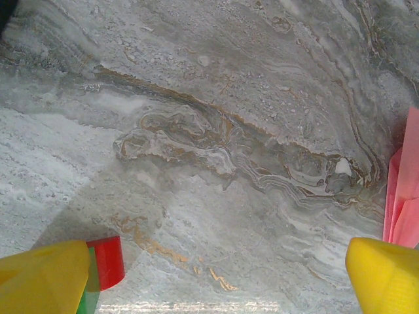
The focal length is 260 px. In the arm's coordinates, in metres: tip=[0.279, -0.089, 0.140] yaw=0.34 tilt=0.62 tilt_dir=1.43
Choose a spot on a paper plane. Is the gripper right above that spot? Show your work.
Paper plane: pixel (407, 190)
Spot straight below the gripper: (168, 214)
Offset right in the image ≈ 0.270 m
Offset up in the image ≈ 0.016 m
Image right, in the arm's axes = (cos(yaw), sin(yaw)) = (cos(0.34), sin(0.34)) = (0.943, 0.333)
Image up, in the arm's axes = (-sin(yaw), cos(yaw)) = (-0.333, 0.943)
Move = offset right × image right + offset up × image up = 0.270 × (0.943, 0.333) + 0.016 × (-0.333, 0.943) = (0.249, 0.105) m
Target = tip + move = (0.279, -0.089) + (0.249, 0.105) = (0.528, 0.016) m
Distance to move = √(0.249² + 0.105²) = 0.270 m
Lined up (within 0.02 m)? 0.270 ≥ 0.02, so no
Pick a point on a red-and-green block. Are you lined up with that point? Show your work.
Red-and-green block: pixel (105, 262)
Spot straight below the gripper: (168, 214)
Offset right in the image ≈ -0.047 m
Offset up in the image ≈ -0.030 m
Image right, in the arm's axes = (cos(yaw), sin(yaw)) = (cos(0.34), sin(0.34)) = (0.943, 0.333)
Image up, in the arm's axes = (-sin(yaw), cos(yaw)) = (-0.333, 0.943)
Move = offset right × image right + offset up × image up = -0.047 × (0.943, 0.333) + (-0.030) × (-0.333, 0.943) = (-0.034, -0.044) m
Target = tip + move = (0.279, -0.089) + (-0.034, -0.044) = (0.245, -0.133) m
Distance to move = √((-0.034)² + (-0.044)²) = 0.056 m
Lined up (within 0.02 m)? 0.056 ≥ 0.02, so no
